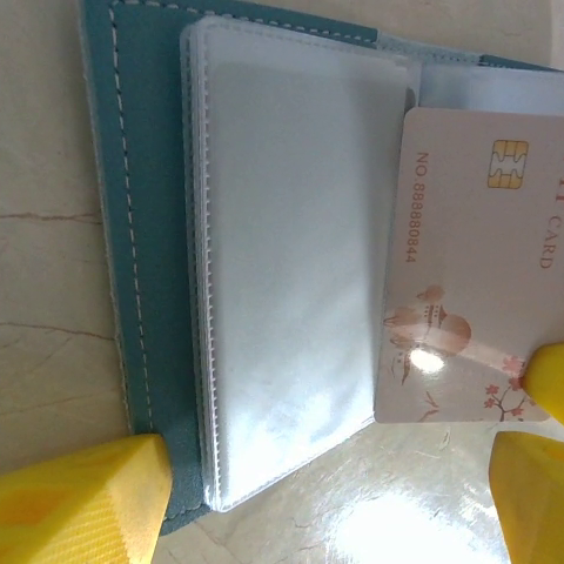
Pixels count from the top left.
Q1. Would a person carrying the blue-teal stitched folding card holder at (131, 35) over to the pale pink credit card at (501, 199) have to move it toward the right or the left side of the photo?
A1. Right

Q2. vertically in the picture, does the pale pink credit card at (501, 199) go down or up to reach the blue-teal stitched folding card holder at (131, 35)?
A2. Up

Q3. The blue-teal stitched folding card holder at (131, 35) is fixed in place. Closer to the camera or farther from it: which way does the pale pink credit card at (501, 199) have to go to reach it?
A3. Closer

